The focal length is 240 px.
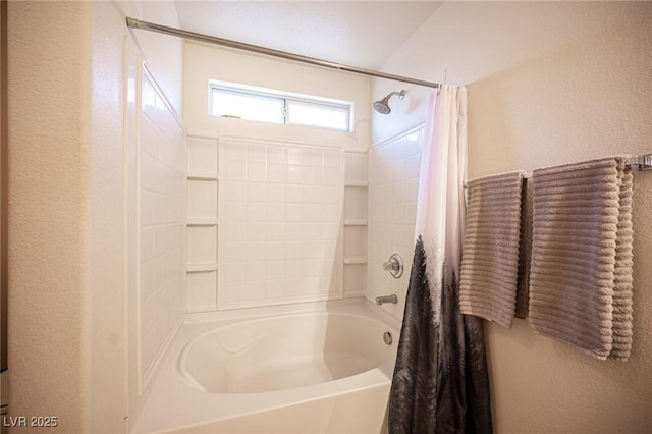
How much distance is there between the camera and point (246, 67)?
1825 millimetres

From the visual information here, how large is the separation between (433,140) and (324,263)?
1.25 m

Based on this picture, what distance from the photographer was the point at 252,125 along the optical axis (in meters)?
1.84

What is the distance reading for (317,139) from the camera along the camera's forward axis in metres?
1.99

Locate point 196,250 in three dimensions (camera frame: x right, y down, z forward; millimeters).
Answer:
(-930, 237, 1725)

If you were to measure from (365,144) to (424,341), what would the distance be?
1.58 meters

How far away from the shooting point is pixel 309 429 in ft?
3.30

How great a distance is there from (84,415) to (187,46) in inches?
81.0

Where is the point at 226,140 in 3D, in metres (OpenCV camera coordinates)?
(-0.72, -0.56, 1.75)

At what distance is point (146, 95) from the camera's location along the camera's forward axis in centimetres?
98

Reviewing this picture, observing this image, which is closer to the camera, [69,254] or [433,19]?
[69,254]

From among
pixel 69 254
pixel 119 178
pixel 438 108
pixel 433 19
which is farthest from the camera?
pixel 433 19

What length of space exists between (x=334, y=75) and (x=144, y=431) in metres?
2.37

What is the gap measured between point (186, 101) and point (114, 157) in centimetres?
120

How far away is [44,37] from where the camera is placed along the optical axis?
0.59 metres

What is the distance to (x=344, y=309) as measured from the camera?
6.57 ft

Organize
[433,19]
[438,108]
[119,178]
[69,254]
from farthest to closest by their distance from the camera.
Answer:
[433,19] > [438,108] > [119,178] > [69,254]

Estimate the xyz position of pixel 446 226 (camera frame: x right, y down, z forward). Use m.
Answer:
(0.57, 0.05, 1.14)

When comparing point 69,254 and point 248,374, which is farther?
point 248,374

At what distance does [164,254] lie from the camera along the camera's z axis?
4.05 feet

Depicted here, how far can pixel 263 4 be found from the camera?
4.54 feet

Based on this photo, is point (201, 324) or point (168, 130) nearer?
point (168, 130)

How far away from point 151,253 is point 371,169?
5.33ft
